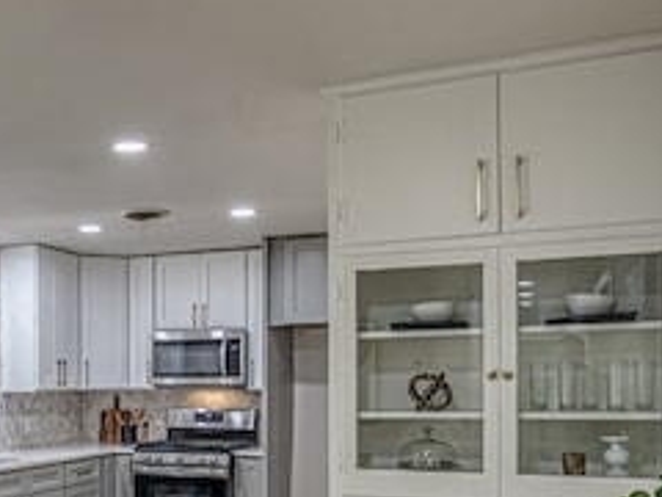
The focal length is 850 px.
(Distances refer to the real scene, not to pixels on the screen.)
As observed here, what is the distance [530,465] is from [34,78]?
2038 millimetres

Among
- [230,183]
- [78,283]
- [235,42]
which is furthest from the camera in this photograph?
[78,283]

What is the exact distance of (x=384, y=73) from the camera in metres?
3.00

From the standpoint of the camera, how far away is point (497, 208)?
296cm

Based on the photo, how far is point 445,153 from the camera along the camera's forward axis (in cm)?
302

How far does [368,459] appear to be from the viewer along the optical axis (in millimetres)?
2999

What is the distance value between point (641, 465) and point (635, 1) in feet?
4.43

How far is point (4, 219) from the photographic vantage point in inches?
197

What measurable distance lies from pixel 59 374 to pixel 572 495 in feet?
14.1

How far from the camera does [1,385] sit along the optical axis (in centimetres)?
582

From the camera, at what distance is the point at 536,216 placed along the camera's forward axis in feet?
9.61

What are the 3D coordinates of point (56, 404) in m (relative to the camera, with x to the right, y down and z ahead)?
(-2.17, 1.22, 6.40)

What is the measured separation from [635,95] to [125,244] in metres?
4.01

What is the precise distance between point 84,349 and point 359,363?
3.89m

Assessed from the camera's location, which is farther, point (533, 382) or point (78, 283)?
point (78, 283)

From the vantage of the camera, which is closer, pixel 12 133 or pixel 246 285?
pixel 12 133

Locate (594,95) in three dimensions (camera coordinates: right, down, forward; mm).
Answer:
(762, -440, 2927)

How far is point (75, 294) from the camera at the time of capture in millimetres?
6384

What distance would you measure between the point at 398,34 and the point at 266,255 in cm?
354

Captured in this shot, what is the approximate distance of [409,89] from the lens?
3050 millimetres

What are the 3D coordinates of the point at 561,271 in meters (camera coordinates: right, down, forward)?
(0.71, 0.10, 2.98)

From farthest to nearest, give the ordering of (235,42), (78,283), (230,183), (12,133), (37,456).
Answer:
(78,283) > (37,456) > (230,183) > (12,133) > (235,42)
